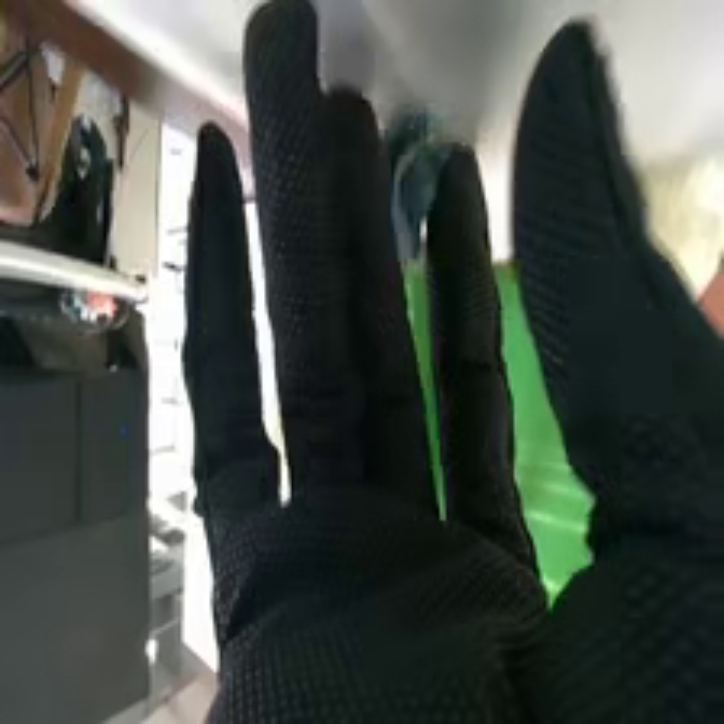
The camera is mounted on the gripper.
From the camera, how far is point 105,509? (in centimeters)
Around 73.3cm.
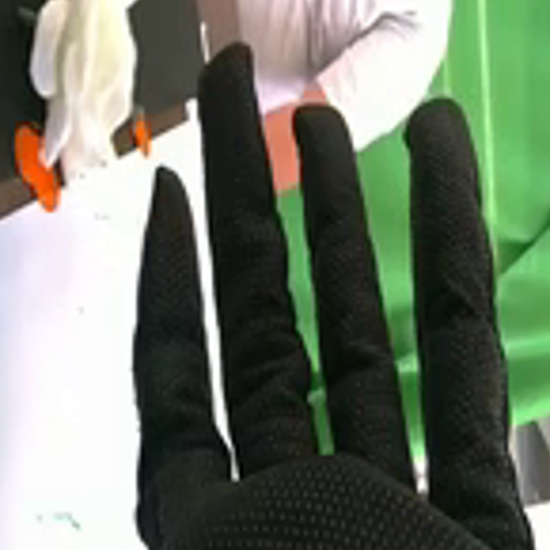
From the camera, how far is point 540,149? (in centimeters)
Around 122.8cm.
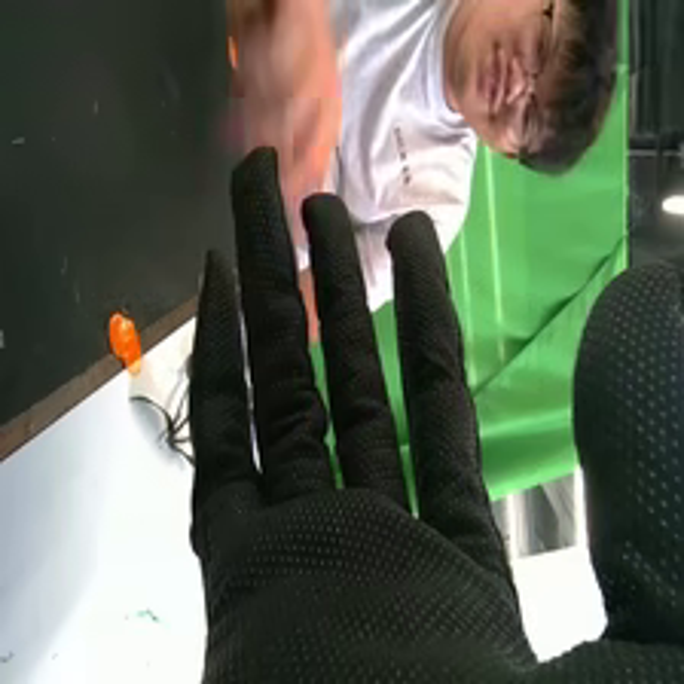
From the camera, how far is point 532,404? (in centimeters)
Around 136.5cm.
